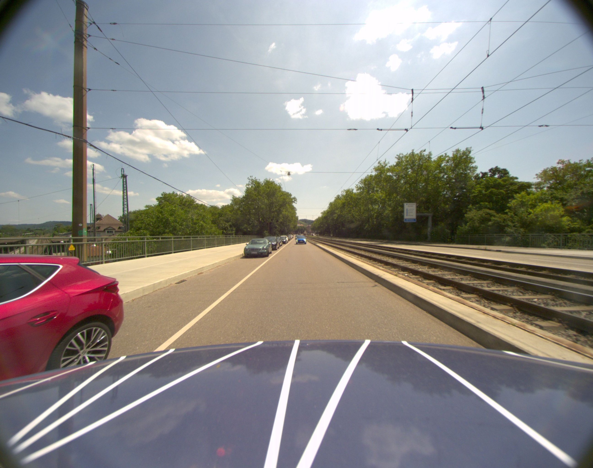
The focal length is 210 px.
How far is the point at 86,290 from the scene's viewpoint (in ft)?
8.30

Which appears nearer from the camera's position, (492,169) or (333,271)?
(333,271)

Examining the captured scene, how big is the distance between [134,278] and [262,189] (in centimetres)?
4651

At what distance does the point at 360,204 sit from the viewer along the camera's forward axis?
2665 inches

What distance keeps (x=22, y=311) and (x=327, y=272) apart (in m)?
8.02

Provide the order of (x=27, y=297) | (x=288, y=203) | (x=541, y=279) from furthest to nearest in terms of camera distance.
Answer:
(x=288, y=203)
(x=541, y=279)
(x=27, y=297)

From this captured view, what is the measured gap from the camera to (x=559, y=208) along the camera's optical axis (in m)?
18.5

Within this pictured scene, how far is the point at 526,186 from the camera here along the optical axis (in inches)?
957

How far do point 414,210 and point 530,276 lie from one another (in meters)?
30.0

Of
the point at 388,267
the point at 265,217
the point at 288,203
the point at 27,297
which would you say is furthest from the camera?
the point at 265,217

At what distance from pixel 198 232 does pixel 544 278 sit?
25730mm

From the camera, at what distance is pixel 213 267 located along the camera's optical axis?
407 inches

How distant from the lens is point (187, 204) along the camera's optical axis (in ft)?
219

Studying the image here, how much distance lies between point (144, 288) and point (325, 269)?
6.80m

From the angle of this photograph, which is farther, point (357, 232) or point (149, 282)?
point (357, 232)

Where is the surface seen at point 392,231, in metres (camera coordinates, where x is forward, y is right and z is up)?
(47.50, 21.74, 1.19)

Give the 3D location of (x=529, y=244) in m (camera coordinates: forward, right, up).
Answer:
(18.89, 21.03, -0.72)

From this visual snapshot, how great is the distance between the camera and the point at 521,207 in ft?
76.5

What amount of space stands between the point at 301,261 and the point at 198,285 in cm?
639

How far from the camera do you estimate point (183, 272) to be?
845 centimetres

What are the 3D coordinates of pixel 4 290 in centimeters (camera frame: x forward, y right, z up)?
(188, -265, -48)

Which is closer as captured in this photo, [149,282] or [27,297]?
[27,297]

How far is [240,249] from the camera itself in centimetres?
2088
